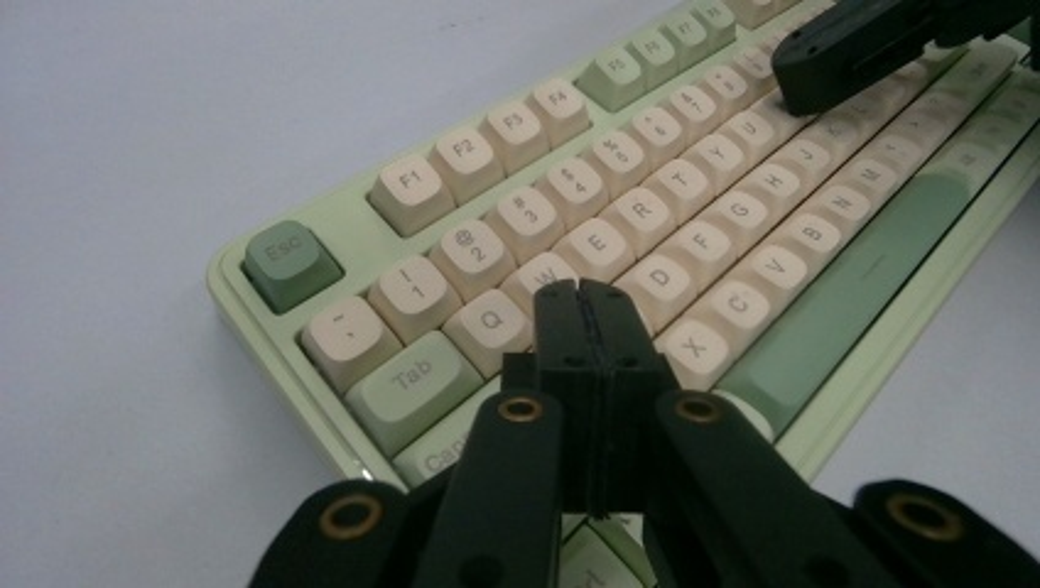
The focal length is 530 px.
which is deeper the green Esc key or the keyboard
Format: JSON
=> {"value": "keyboard"}
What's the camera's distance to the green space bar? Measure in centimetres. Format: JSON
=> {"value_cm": 12.9}
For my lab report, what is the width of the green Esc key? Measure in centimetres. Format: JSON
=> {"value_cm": 1.8}
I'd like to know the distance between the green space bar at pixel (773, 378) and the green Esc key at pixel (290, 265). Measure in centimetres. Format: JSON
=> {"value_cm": 12.0}
